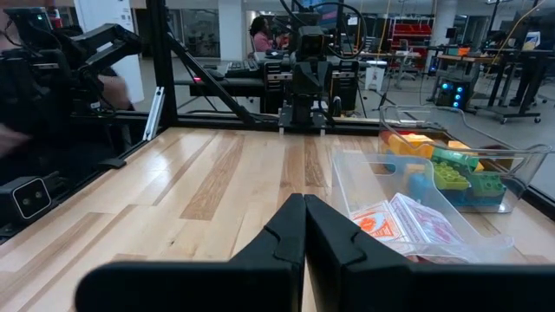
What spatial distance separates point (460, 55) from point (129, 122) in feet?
16.65

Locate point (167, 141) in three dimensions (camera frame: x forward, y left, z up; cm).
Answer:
(66.6, 25.9, 3.7)

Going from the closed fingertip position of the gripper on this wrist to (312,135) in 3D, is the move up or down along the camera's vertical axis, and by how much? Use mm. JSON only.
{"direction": "up", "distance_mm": 75}

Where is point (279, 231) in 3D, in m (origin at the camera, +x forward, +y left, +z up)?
(0.073, -0.001, -0.019)

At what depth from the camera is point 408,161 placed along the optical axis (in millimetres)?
435

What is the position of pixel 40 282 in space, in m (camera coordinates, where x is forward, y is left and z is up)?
(0.286, 0.242, -0.128)

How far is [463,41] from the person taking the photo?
4.39 metres

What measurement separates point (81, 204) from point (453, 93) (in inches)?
205.45

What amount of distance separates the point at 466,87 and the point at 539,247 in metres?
4.95

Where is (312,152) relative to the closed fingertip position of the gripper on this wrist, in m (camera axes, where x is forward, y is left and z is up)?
(0.526, -0.068, 0.030)

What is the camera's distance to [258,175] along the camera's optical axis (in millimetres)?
519

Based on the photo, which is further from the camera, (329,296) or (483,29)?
(483,29)

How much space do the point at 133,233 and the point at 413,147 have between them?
46.1 cm

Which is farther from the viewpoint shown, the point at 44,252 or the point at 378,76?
the point at 378,76

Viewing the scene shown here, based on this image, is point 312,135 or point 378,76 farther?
point 378,76

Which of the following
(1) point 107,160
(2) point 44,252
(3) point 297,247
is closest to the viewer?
(3) point 297,247

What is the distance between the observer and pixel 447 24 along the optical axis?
4.36 meters

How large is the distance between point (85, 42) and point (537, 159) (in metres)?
0.92

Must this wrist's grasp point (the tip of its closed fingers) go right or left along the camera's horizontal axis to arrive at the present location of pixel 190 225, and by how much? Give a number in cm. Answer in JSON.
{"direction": "left", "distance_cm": 12.8}

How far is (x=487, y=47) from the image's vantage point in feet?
13.75

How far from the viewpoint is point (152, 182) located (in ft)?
1.58

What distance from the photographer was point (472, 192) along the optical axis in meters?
0.41

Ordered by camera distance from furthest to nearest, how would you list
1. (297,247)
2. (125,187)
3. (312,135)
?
(312,135) > (125,187) > (297,247)

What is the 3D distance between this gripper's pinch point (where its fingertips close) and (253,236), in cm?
27.1

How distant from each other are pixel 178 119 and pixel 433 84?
4848 mm

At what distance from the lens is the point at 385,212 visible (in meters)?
0.34

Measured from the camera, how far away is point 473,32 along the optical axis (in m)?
4.32
